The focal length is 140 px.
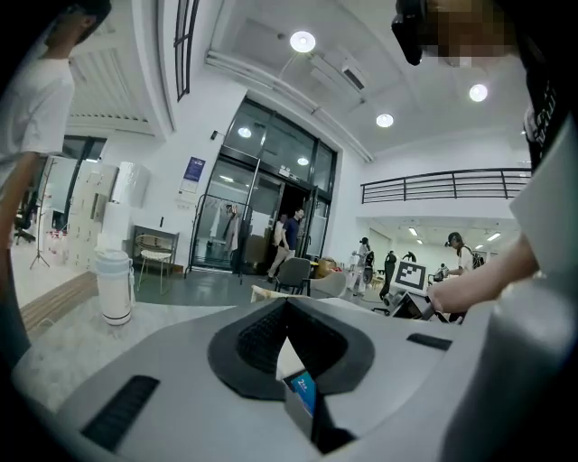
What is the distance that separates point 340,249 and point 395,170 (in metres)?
3.17

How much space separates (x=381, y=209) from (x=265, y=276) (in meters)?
4.01

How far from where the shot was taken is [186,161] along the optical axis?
79.62 inches

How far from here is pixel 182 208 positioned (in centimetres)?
207.7

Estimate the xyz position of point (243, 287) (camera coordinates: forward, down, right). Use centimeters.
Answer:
(231.4, 101.7, -76.6)

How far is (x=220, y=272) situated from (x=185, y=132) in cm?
295.4

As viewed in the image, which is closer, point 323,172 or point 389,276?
point 389,276

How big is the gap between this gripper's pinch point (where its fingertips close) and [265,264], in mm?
3288

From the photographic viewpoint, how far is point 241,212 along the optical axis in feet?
9.38

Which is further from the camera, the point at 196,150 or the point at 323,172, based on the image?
the point at 323,172

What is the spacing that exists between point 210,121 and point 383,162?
17.313 ft

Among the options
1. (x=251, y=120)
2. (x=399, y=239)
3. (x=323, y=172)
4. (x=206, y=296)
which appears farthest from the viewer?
(x=399, y=239)

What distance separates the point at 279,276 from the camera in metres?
1.81

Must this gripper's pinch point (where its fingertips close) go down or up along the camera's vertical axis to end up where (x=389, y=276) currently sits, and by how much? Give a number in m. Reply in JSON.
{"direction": "down", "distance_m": 0.694}

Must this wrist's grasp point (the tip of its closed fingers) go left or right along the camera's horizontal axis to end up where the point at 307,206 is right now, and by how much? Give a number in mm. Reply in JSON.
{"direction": "right", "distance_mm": 587}

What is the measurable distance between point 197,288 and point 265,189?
8.148ft

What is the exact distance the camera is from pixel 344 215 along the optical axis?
13.529 feet

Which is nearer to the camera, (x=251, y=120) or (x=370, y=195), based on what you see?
(x=251, y=120)

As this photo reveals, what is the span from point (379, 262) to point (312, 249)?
3.39 meters

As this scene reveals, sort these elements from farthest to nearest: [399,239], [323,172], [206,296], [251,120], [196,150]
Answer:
[399,239]
[323,172]
[251,120]
[196,150]
[206,296]

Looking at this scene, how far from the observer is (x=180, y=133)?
1.88 meters

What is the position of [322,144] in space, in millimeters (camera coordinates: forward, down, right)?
(4050, -2907, 1241)

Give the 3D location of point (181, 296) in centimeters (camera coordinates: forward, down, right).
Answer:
(144.1, 85.9, -137.7)

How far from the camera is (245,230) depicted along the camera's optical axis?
2.91 metres

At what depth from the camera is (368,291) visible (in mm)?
3305

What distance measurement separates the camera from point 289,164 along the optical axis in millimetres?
3497

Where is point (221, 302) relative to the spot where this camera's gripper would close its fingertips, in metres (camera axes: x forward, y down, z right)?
(1.535, 0.924, -0.881)
